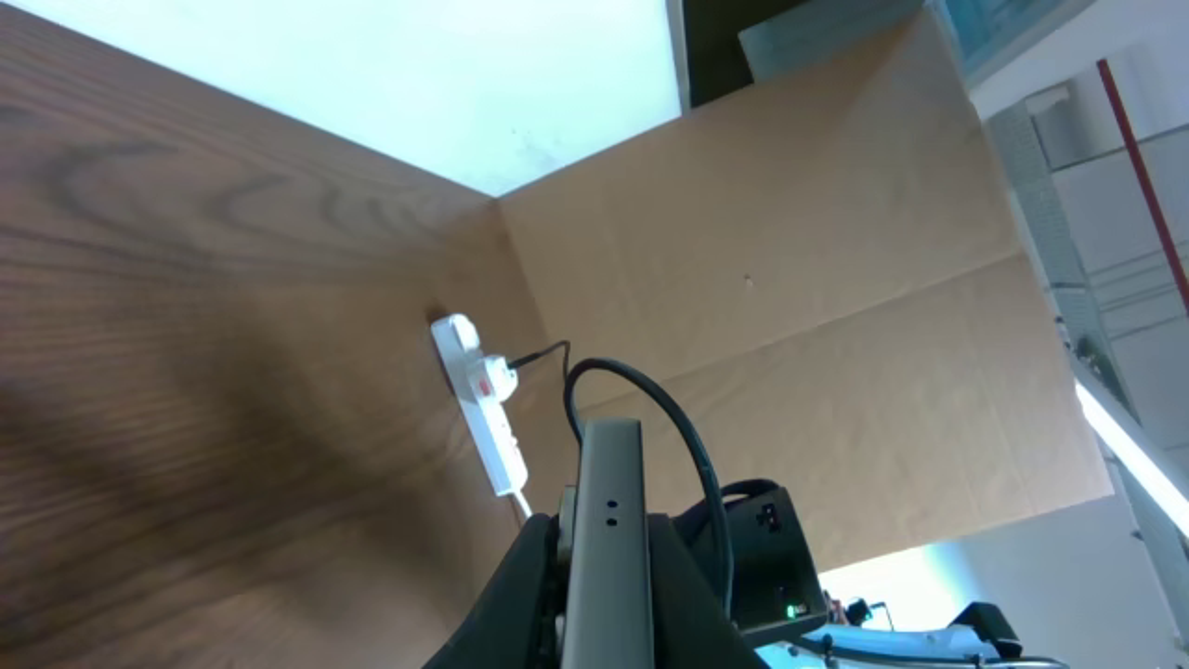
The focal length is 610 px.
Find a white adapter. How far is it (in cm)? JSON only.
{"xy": [480, 374], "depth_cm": 64.0}
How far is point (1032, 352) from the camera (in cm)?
92.6
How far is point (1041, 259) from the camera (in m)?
2.897
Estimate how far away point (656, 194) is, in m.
1.022
